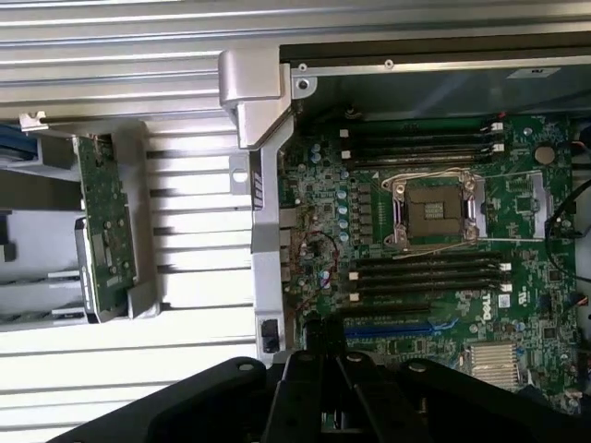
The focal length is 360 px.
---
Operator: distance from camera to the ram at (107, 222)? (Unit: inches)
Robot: 12.4 inches
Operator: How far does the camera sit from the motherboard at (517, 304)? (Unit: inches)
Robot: 14.4 inches
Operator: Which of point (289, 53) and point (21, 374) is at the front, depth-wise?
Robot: point (289, 53)
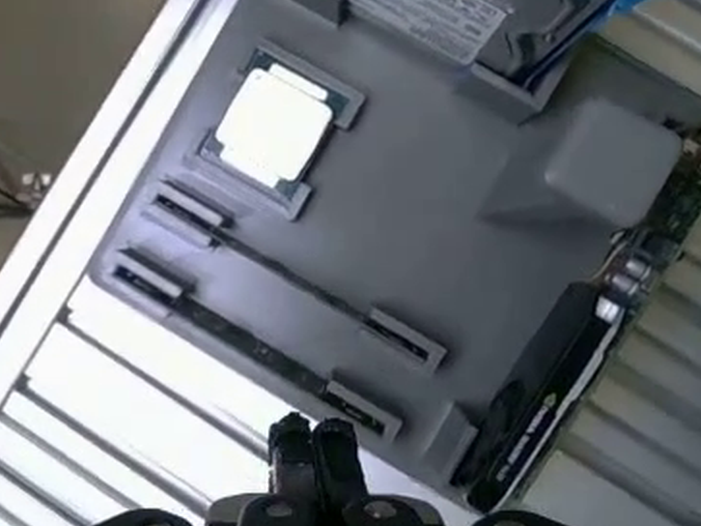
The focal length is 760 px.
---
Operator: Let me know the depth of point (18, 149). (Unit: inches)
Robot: 46.2 inches
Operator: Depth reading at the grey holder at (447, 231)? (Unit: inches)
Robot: 13.4 inches
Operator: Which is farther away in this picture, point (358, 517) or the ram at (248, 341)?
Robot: the ram at (248, 341)
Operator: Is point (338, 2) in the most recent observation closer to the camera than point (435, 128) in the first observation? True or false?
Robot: true
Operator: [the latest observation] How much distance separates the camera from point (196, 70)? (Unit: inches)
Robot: 13.6 inches
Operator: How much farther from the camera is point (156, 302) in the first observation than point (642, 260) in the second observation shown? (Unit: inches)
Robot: 3.6 inches
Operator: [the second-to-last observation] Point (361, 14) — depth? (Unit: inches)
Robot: 14.3 inches
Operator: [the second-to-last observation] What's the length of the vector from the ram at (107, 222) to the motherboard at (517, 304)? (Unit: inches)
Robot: 15.8 inches
